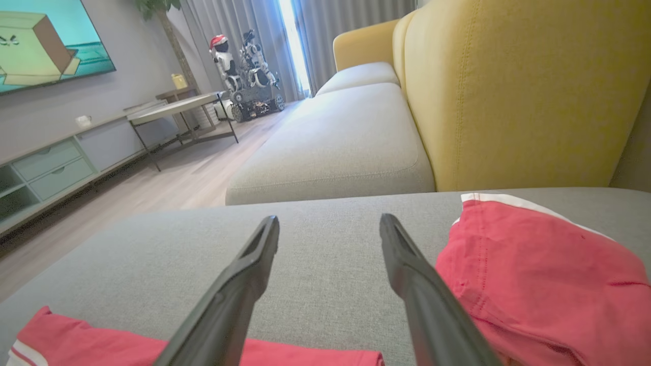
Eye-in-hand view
### If you measured from the camera, would the spot at pixel [547, 226] or the spot at pixel [417, 93] be closer?
the spot at pixel [547, 226]

### If you measured from the camera, would the spot at pixel [508, 271] or the spot at pixel [165, 155] be closer?
the spot at pixel [508, 271]

### If you measured from the camera, would the spot at pixel [116, 118] or the spot at pixel [549, 269] be closer?
the spot at pixel [549, 269]

### Any idea how far the spot at pixel [165, 155] is from the spot at pixel [116, 118]?
57.1cm

### 83cm: is the spot at pixel [368, 220] farther than that from the camera? True or false?
false

### Checking: how far is the spot at pixel [549, 269] from the spot at pixel [547, 226]?
4.5cm

### Give an estimate of the distance between the spot at pixel [368, 220] and the spot at pixel [508, 271].
18.7cm

